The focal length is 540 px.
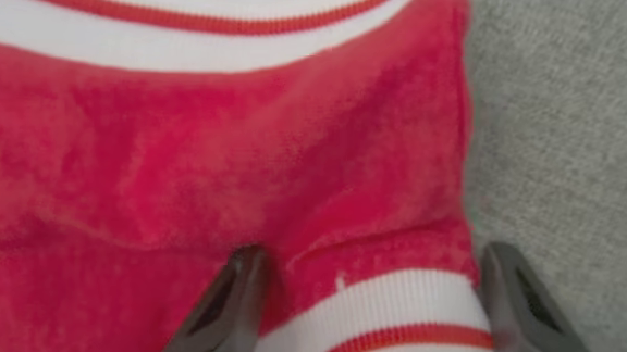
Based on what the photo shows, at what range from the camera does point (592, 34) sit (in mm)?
95

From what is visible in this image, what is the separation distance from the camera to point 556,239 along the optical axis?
0.091 m

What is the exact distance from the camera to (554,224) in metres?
0.091

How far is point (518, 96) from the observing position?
3.89 inches

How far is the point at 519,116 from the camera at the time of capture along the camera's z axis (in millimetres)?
98

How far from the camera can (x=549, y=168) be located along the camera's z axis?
0.309 feet

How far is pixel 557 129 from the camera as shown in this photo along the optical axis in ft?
0.311

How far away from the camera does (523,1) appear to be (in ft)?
0.333

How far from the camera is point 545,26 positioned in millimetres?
99
